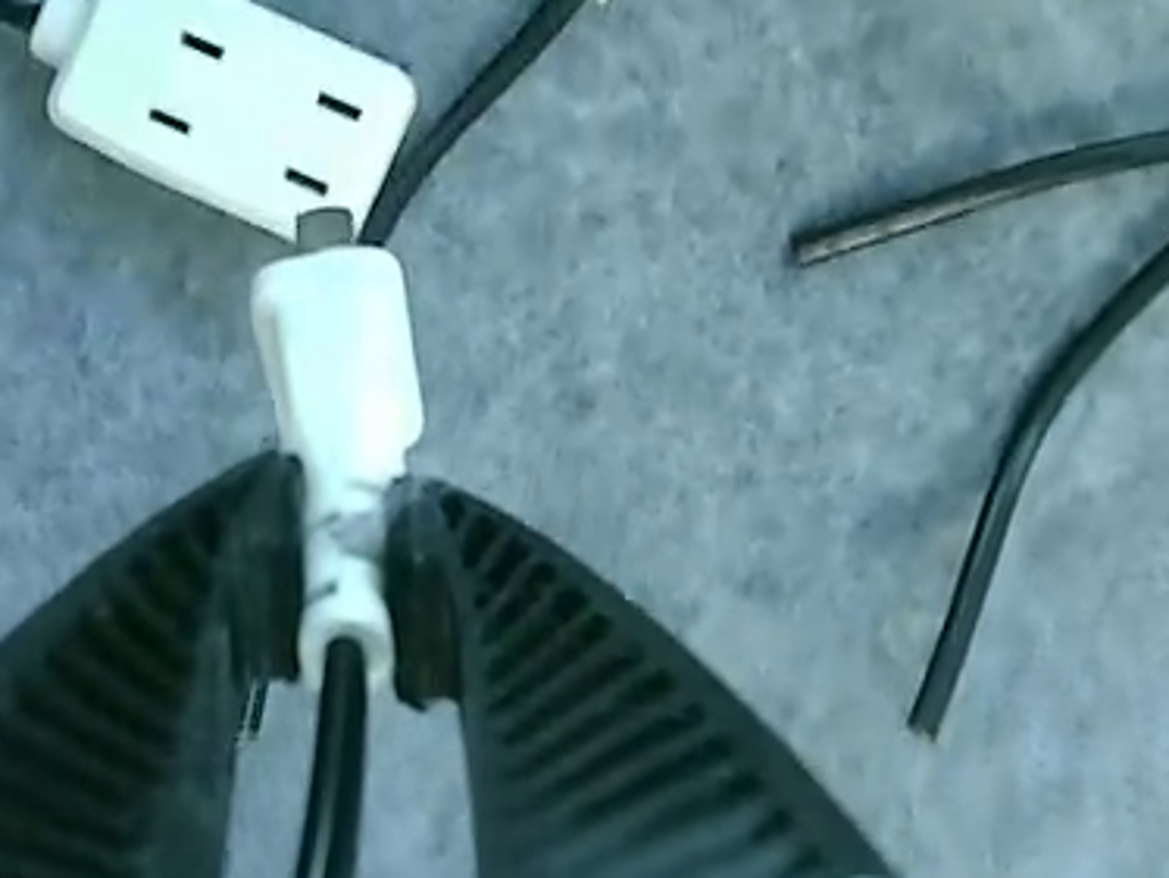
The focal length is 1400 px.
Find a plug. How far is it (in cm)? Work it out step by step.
Position in the image: (226, 101)
Edges: (37, 18), (386, 173)
Size in the image = sqrt((386 - 37)^2 + (173 - 18)^2) = 382 px
True size: about 5.9 cm
Distance = focal length * true size / size in the image = 1400 * 5.9 / 382 = 21.6 cm
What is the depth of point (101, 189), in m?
0.23
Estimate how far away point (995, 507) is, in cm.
22.7
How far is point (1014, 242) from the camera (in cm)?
22.6
